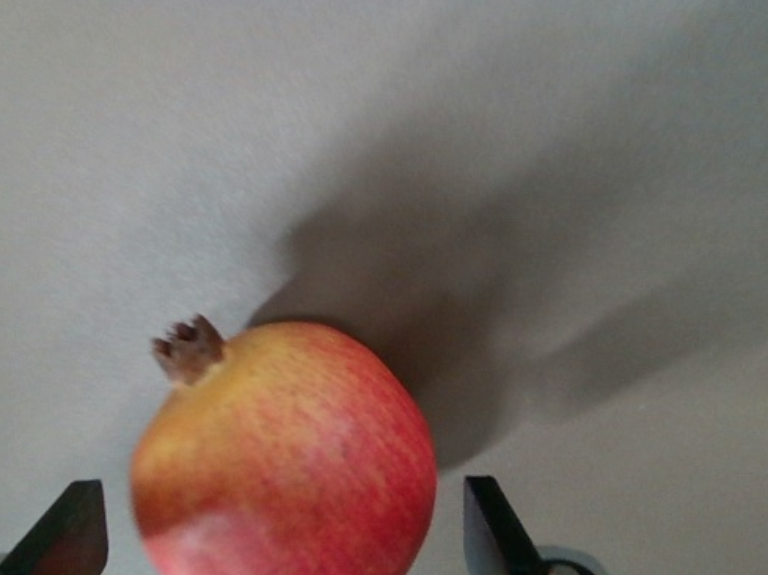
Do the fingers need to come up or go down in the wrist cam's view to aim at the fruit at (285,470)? Up
